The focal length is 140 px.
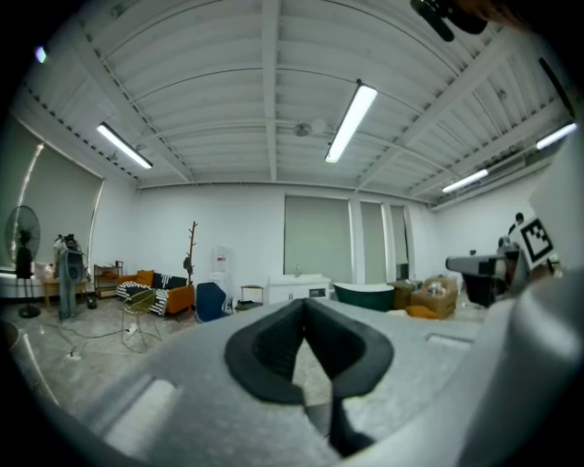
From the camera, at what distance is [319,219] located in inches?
123.92

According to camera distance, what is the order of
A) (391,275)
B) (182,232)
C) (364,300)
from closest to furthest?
(364,300) → (182,232) → (391,275)

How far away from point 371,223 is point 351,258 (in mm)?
1101

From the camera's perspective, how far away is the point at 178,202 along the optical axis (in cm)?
261.5

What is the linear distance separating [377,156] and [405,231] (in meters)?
2.618

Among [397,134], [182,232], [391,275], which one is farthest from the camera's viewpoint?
[391,275]

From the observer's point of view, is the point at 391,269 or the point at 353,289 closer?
the point at 353,289

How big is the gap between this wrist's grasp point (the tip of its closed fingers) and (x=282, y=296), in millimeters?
2278

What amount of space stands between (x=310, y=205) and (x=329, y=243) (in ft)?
3.237

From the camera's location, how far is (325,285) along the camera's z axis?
2.262 metres

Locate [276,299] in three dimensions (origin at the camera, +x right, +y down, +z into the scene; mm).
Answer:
(-347, 1115, 2111)

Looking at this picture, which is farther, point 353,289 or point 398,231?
point 398,231

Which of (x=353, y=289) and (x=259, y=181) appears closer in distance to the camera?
(x=353, y=289)

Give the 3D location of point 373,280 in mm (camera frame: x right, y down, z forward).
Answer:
(1869, 1220, 3088)

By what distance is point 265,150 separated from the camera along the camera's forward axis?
2.134m

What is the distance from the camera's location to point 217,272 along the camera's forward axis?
2.303m

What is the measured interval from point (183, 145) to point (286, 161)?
74.25 inches

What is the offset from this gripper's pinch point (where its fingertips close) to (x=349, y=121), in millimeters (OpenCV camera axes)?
(549, -1261, 1127)

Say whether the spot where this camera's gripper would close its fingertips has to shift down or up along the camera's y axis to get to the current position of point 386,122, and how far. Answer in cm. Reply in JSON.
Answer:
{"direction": "up", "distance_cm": 160.6}

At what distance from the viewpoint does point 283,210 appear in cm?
299.6

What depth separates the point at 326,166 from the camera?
262.3 centimetres

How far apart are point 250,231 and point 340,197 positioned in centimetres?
225.7

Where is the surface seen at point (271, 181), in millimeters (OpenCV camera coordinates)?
(-560, -1058, 2775)

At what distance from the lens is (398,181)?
297.1 cm

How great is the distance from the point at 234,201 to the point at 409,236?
480.7 centimetres

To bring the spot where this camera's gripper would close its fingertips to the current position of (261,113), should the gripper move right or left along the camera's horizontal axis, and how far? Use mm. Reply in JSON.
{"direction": "left", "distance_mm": 483}

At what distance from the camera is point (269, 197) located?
9.817ft
